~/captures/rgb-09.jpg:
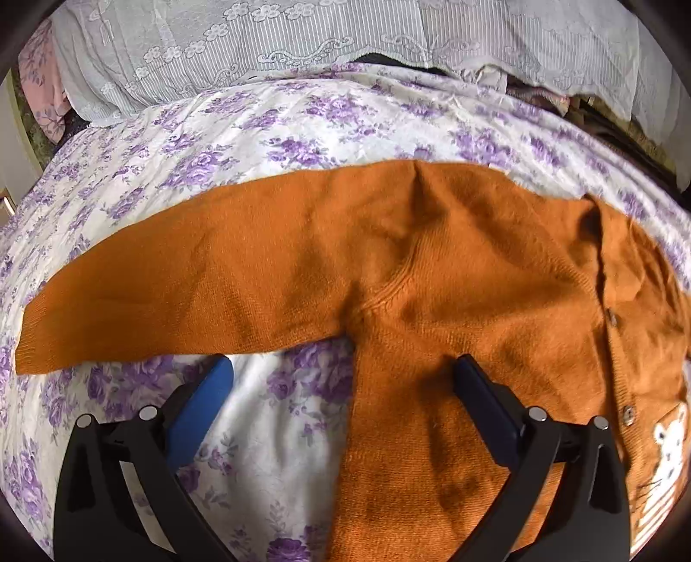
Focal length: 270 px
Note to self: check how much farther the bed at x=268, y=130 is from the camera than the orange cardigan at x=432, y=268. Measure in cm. 8.3
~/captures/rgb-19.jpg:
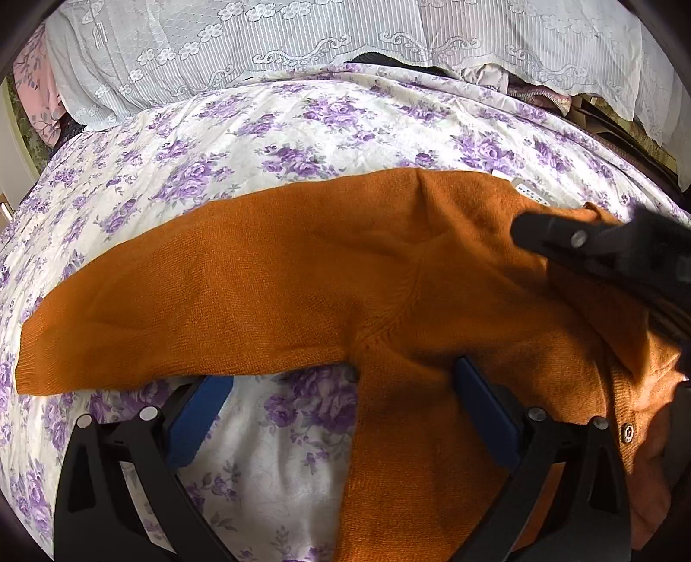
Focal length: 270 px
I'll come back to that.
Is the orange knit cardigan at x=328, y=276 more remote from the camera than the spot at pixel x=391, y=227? no
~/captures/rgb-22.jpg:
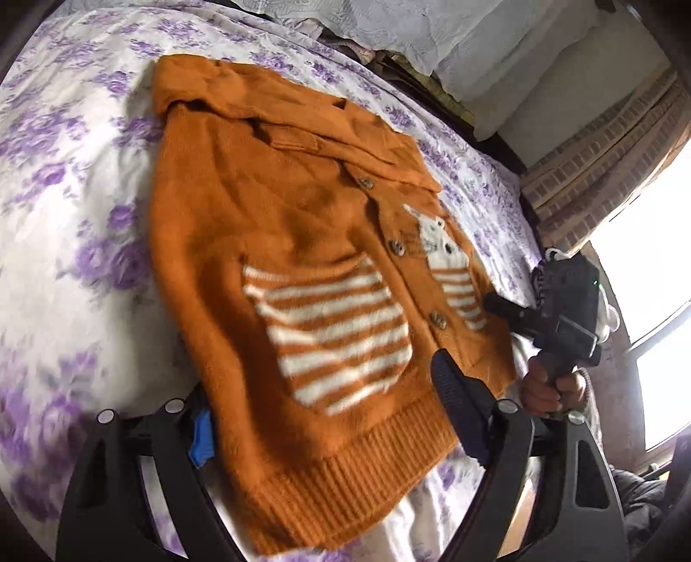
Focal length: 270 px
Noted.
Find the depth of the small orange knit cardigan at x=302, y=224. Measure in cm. 15.1
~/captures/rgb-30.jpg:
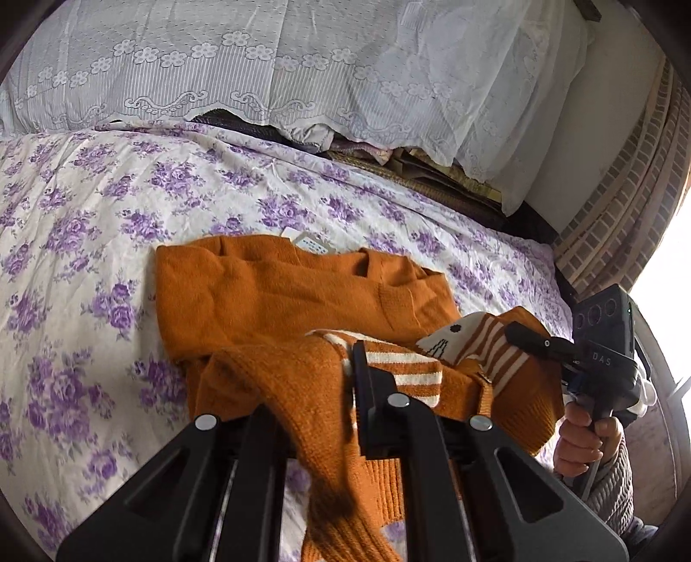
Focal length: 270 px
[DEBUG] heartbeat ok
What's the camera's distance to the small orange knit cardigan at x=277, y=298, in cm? 23.5
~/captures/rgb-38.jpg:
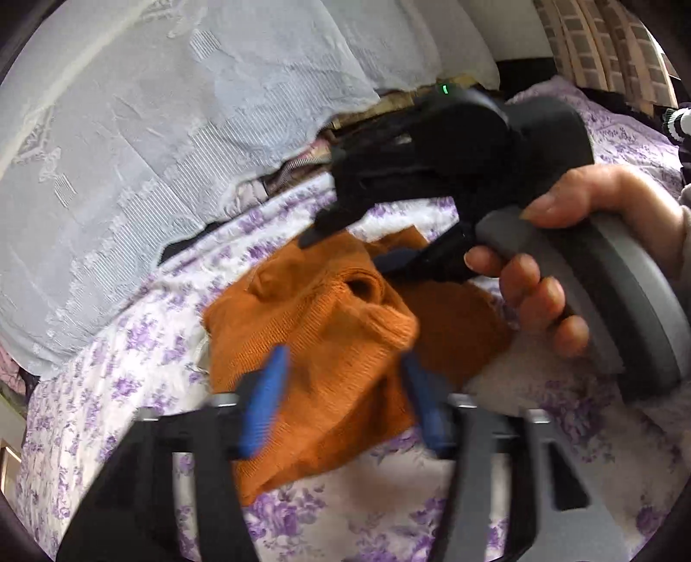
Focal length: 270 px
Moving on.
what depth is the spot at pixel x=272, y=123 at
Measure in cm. 42.9
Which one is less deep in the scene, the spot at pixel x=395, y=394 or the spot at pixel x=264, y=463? spot at pixel x=264, y=463
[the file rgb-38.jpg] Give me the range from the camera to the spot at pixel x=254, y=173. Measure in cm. 47.7
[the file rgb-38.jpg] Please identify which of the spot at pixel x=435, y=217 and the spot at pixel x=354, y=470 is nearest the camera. spot at pixel x=354, y=470
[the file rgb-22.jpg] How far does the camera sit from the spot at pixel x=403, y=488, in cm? 9.3
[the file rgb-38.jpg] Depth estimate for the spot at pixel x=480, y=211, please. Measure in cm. 10.7
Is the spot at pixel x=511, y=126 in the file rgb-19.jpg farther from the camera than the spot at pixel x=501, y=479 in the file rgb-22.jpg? yes
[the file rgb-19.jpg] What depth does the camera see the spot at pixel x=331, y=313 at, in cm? 11.8
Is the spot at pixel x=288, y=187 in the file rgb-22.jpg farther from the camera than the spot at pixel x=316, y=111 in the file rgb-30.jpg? no
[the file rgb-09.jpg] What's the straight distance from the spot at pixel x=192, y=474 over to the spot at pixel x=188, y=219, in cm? 13.3
